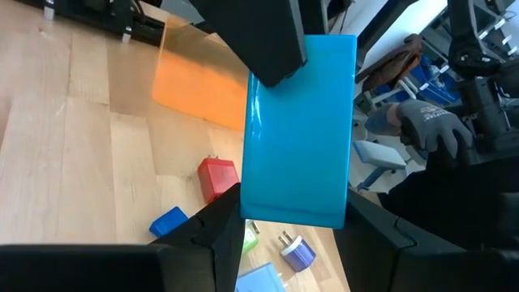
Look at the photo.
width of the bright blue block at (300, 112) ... 3.3 cm
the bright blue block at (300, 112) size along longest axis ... 6.1 cm
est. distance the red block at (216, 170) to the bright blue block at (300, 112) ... 27.5 cm
